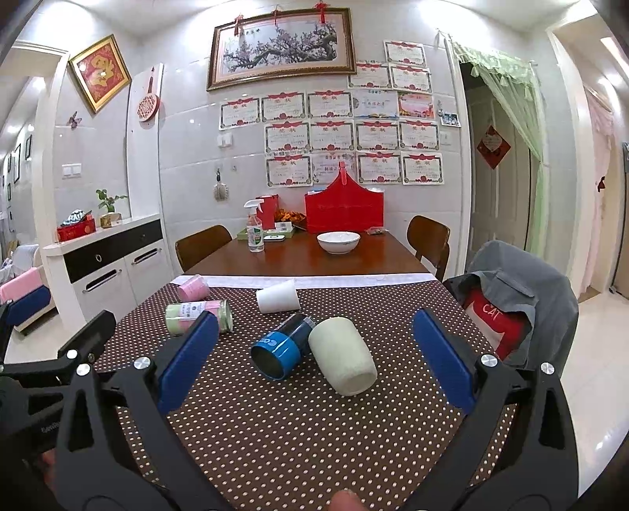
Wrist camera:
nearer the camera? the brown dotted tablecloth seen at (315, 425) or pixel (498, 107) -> Should be the brown dotted tablecloth seen at (315, 425).
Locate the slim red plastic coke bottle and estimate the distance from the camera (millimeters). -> I can't find the slim red plastic coke bottle in this picture.
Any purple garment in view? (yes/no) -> no
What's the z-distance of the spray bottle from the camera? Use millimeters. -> Roughly 981mm from the viewpoint.
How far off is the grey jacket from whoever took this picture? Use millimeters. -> 495mm from the camera.
